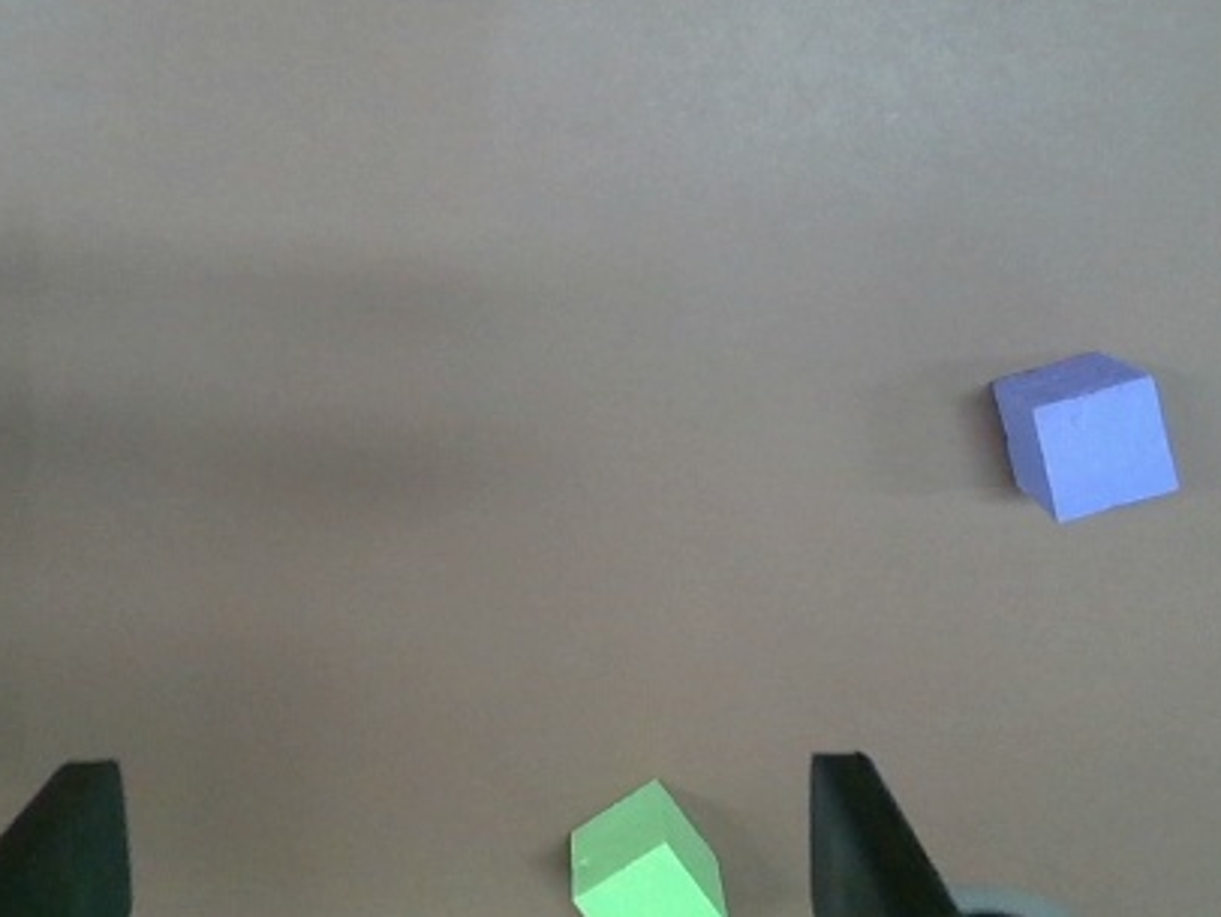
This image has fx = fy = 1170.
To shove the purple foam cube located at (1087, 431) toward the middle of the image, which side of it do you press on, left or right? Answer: Right.
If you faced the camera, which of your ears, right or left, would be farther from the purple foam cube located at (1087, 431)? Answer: Right.
